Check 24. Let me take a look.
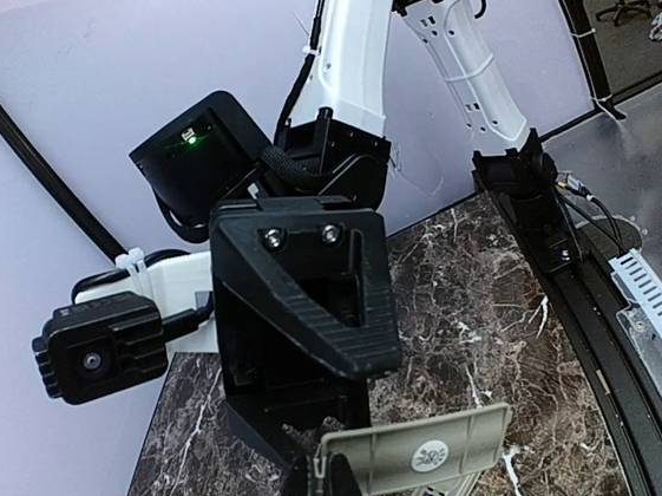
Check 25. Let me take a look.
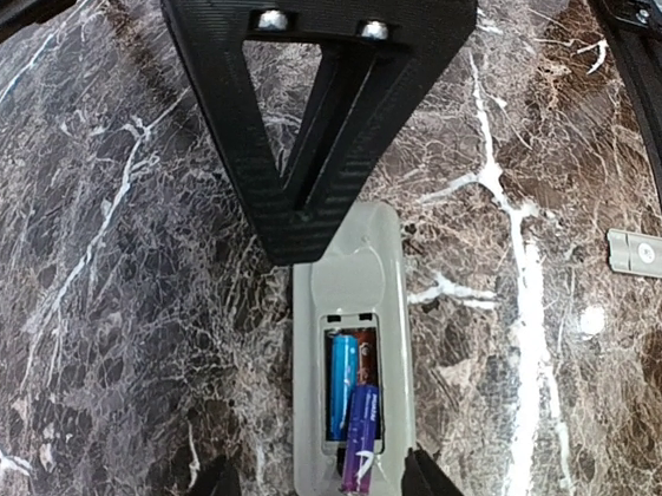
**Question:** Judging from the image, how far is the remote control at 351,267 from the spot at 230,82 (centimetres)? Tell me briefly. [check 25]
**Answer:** My estimate is 10.7 centimeters.

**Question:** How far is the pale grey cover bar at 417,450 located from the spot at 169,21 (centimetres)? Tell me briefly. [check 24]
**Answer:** ~71.0 centimeters

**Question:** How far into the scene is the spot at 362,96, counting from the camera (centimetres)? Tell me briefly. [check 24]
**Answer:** Around 26.7 centimeters.

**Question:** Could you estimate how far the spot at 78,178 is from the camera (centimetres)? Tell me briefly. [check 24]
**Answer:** Somewhere near 75.1 centimeters.

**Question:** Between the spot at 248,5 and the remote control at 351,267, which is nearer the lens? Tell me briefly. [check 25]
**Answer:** The spot at 248,5 is the nearer one.

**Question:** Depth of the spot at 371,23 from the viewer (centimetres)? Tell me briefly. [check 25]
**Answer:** I'd say 7.8 centimeters.

